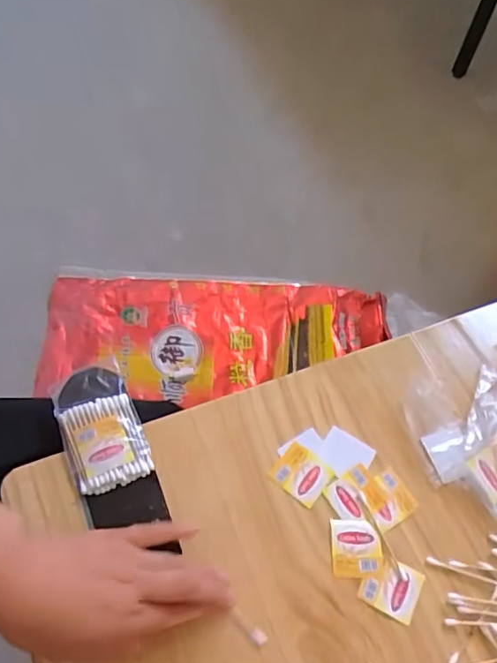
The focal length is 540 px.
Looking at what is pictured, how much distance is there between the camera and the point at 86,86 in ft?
2.693

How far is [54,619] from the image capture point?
313 millimetres

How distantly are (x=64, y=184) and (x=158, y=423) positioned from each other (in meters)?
0.741

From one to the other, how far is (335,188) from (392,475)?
99.3cm

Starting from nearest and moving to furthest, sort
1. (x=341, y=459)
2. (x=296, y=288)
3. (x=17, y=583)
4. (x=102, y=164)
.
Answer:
1. (x=17, y=583)
2. (x=341, y=459)
3. (x=102, y=164)
4. (x=296, y=288)

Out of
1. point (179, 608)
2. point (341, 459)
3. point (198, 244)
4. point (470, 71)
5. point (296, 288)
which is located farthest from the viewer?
point (470, 71)

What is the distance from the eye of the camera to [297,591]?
0.395 m

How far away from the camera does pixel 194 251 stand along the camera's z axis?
1.317m

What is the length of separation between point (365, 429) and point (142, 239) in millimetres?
910

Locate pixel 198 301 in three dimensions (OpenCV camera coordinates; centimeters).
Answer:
(-10.6, -6.3, 113.1)

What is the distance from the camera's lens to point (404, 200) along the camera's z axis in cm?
139.9

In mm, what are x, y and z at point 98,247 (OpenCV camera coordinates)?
(-339, -189, 1220)

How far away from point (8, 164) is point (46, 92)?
210 millimetres

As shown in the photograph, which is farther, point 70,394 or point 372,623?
point 70,394

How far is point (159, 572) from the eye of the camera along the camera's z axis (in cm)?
35.5

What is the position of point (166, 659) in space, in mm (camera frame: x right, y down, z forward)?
(-58, 231, 369)

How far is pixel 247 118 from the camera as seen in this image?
1225 millimetres

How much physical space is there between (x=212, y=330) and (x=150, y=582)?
769 mm

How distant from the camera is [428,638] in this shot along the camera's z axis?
1.265 feet

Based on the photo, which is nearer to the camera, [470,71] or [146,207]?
[146,207]

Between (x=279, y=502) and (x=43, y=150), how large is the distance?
0.782 metres

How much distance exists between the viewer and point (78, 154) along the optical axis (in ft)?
3.211

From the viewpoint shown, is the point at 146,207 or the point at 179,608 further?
the point at 146,207
